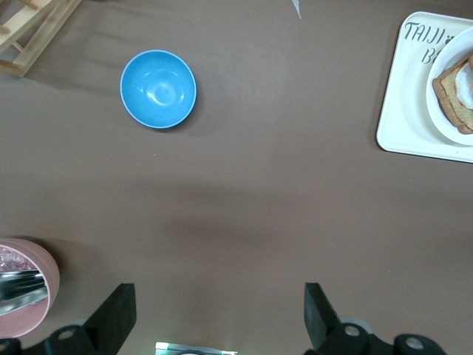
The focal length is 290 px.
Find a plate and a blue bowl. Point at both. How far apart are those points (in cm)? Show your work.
Plate: pixel (459, 47), depth ~ 53.9 cm
Blue bowl: pixel (158, 88), depth ~ 54.5 cm
Difference across the image ~ 57.6 cm
Depth difference = 54.5 - 53.9 = 0.6 cm
Straight-line distance = sqrt(difference across the image**2 + depth difference**2) = sqrt(57.6**2 + 0.6**2) = 57.6 cm
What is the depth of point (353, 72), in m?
0.565
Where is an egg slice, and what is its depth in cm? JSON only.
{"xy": [462, 89], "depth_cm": 53.8}
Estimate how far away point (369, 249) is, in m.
0.637
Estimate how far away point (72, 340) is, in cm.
10.0
